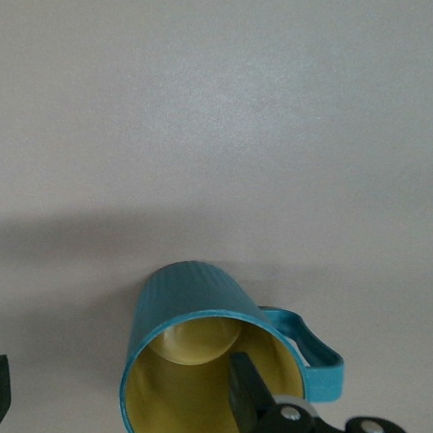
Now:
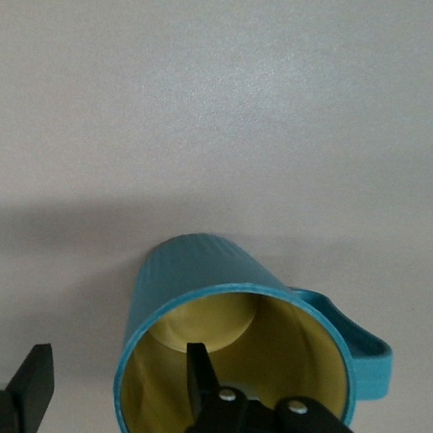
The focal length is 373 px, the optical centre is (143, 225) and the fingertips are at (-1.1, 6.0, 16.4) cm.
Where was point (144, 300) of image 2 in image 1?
[144, 316]
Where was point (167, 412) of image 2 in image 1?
[164, 415]
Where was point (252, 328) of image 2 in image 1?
[237, 342]
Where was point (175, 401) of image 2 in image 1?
[171, 406]
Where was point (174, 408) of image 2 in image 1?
[170, 412]
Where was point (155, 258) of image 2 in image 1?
[153, 283]
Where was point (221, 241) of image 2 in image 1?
[209, 269]
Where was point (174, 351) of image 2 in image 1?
[170, 363]
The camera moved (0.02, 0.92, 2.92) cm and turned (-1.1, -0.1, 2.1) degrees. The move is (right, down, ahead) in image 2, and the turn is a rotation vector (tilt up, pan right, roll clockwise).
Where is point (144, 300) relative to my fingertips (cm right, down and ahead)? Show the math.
In image 1: (144, 316)
Lens distortion: small
Without the rotation = (144, 316) rotated by (1.1, 0.1, -2.1) degrees = (148, 308)
Shift in y = 308 - 300 = 8 px, too small to triangulate
Depth by eye ~ 14.5 cm
Right of the camera = (x - centre x) * depth / focal length = (144 - 143) * 14.5 / 373 = 0.0 cm
Down from the camera = (y - centre y) * depth / focal length = (300 - 225) * 14.5 / 373 = 2.9 cm
From the fingertips = (right, down, depth) - fingertips = (0.0, 2.9, 14.5) - (-1.1, 6.0, 16.4) = (1.1, -3.1, -1.9) cm
Between the fingers? no
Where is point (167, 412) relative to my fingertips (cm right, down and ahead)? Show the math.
In image 1: (164, 415)
Lens distortion: small
Without the rotation = (164, 415) rotated by (1.1, 0.1, -2.1) degrees = (171, 405)
Shift in y = 405 - 412 = -7 px, too small to triangulate
Depth by eye ~ 16.1 cm
Right of the camera = (x - centre x) * depth / focal length = (167 - 143) * 16.1 / 373 = 1.0 cm
Down from the camera = (y - centre y) * depth / focal length = (412 - 225) * 16.1 / 373 = 8.1 cm
From the fingertips = (right, down, depth) - fingertips = (1.0, 8.1, 16.1) - (-1.1, 6.0, 16.4) = (2.1, 2.1, -0.3) cm
Between the fingers? no
